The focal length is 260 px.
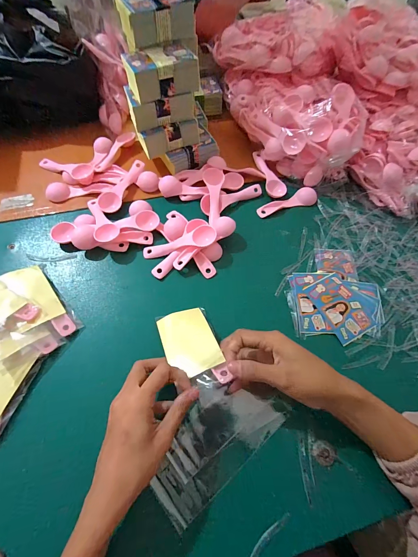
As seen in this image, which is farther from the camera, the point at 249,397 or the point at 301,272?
the point at 301,272

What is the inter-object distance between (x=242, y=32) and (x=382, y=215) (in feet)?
1.320

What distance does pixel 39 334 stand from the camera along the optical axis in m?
0.325

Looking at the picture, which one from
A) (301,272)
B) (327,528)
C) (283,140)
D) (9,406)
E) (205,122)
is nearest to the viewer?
(327,528)

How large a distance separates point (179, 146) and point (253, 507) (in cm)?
49.2

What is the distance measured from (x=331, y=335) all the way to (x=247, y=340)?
0.143 m

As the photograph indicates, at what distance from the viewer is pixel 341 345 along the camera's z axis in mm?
346

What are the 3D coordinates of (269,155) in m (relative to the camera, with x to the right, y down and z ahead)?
(0.108, -0.219, 0.463)

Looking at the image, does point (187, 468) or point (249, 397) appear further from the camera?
point (249, 397)

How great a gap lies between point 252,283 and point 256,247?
6.5 cm

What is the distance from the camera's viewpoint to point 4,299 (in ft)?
1.067

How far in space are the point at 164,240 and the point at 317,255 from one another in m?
0.244

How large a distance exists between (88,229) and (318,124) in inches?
15.52

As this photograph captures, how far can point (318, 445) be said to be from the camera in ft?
0.955

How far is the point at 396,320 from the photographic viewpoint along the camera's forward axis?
367 millimetres

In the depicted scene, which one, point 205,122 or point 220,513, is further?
point 205,122

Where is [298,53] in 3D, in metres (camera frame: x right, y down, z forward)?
(0.147, -0.368, 0.428)

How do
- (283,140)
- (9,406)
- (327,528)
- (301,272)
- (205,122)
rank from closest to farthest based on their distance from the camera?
(327,528) → (9,406) → (301,272) → (283,140) → (205,122)

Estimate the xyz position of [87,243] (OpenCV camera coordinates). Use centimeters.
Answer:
(-17.7, -5.2, 38.1)

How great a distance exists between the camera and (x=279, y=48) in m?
0.437

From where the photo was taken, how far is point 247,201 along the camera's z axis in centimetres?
45.4

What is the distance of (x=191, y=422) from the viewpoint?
11.91 inches

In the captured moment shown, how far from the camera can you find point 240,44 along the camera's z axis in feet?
1.521
